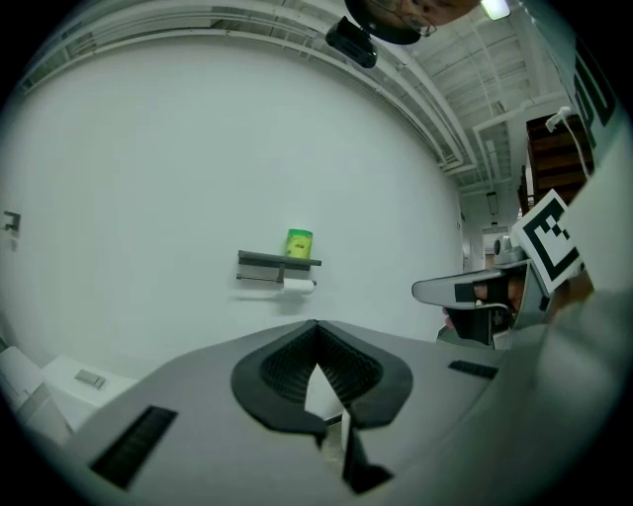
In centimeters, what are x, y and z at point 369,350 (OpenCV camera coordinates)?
(2.6, 5.0, 6.4)

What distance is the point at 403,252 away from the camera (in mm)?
921

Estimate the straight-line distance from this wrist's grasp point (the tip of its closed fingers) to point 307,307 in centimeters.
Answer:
53.8

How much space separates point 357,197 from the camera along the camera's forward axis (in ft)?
2.491

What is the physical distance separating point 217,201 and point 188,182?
0.140m

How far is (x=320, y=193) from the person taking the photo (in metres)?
0.663

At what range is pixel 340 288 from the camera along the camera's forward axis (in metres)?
0.688

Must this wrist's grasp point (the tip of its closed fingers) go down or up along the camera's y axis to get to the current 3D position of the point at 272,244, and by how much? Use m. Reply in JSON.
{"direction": "up", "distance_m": 0.079}

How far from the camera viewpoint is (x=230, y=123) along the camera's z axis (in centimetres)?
48.1

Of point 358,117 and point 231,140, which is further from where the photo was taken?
point 358,117

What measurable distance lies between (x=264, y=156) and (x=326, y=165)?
0.304 metres

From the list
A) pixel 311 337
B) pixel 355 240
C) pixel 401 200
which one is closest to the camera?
pixel 311 337

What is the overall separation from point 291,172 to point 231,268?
1.517ft

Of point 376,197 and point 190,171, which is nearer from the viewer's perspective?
point 190,171

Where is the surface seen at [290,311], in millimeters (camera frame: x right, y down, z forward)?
(-107, 247, 578)

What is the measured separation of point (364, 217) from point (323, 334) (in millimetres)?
761

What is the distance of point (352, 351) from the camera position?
6.9 centimetres

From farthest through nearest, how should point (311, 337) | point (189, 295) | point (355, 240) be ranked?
1. point (355, 240)
2. point (189, 295)
3. point (311, 337)

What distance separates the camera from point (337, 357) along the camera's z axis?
0.081m

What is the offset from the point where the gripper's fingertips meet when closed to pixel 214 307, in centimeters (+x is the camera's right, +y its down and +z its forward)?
(-37.4, 15.0, 34.4)

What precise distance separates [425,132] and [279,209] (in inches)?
72.25

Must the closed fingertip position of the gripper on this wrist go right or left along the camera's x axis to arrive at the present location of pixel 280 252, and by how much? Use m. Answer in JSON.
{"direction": "left", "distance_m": 0.149}

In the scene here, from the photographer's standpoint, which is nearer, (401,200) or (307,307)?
(307,307)

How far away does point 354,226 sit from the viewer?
2.427 ft

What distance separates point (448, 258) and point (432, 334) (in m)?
0.852

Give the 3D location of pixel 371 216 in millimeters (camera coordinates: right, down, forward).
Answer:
(307, -194, 798)

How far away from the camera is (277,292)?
558mm
